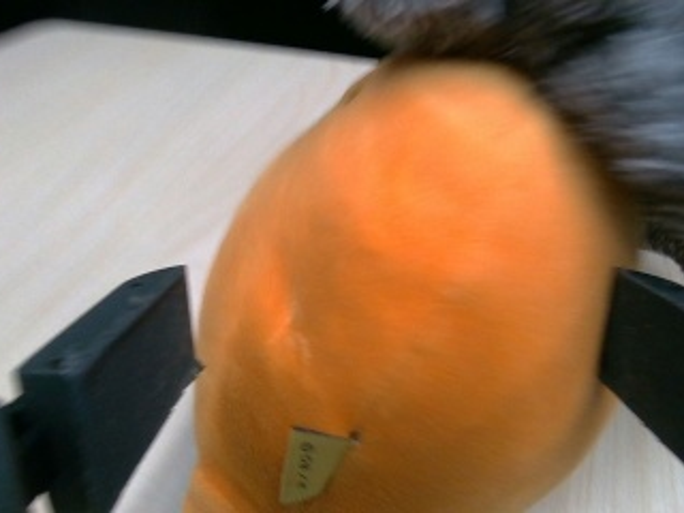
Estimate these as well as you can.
<question>Between the point at [169, 80] and the plush ball located at [402, 266], which is nearer the lens?</question>
<answer>the plush ball located at [402, 266]</answer>
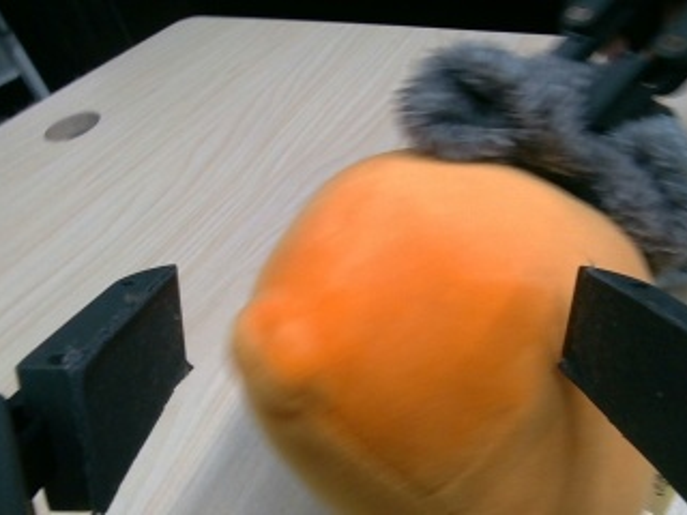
<question>Between the point at [71, 48] and the orange toy located at [415, 322], which is nearer the lens?</question>
<answer>the orange toy located at [415, 322]</answer>
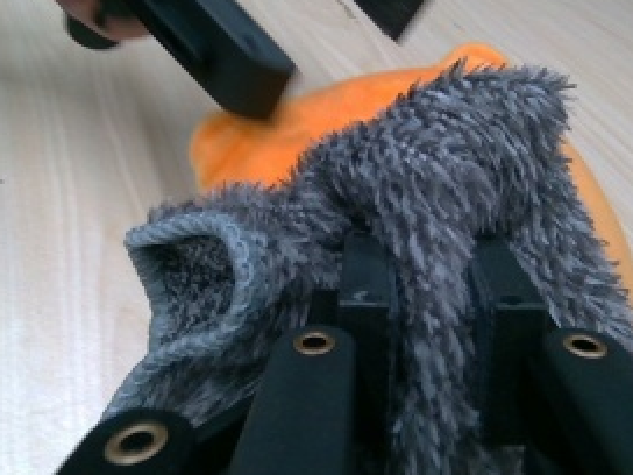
<question>Between the point at [45, 350] and the point at [201, 303], which is nearer the lens?</question>
<answer>the point at [201, 303]</answer>
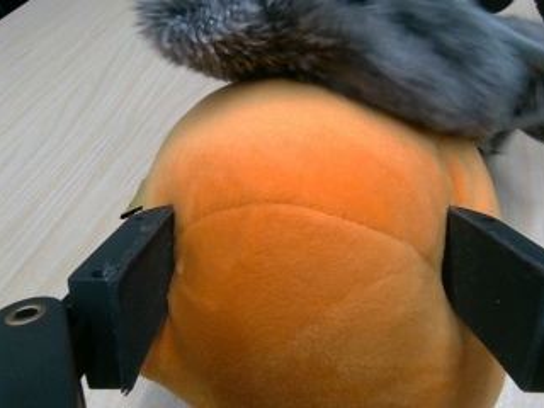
<question>Between the orange plush ball located at [315, 255] and the point at [541, 243], which is nearer the lens?</question>
<answer>the orange plush ball located at [315, 255]</answer>
